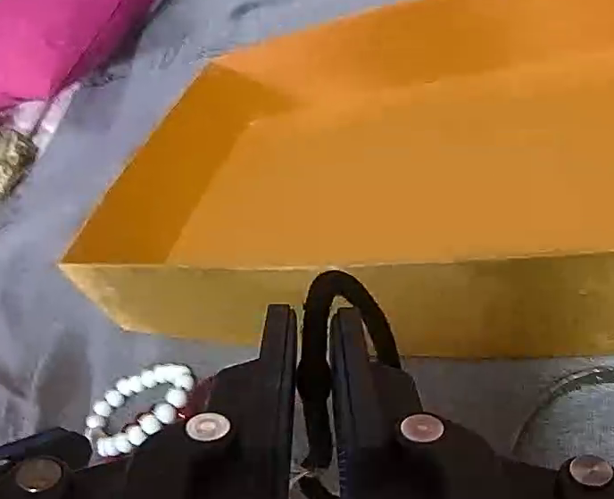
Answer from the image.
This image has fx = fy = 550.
Input: What's the z-distance of the spot at pixel (91, 91) from the camera (mm)? Answer in JSON.
Output: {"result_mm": 627}
Input: Along the viewing direction, how far away is the spot at pixel (441, 447) (mm)? Answer in JSON.
Output: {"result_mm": 77}
Input: Next: the spot at pixel (328, 262) or the spot at pixel (478, 61), which is closer to the camera? Answer in JSON.
Output: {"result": "spot at pixel (328, 262)"}
Input: Distance from camera: which is greater, the spot at pixel (601, 111) or the spot at pixel (518, 103)? Answer in JSON.
Output: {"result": "spot at pixel (518, 103)"}
Input: How far off is the spot at pixel (542, 23) from whoever took this picture (mm)? Answer in JSON.
Output: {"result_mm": 284}
Input: how far is the spot at pixel (542, 23) from the spot at pixel (518, 103) in real life
Report lengths in mm. Answer in JSON.
Output: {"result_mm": 54}
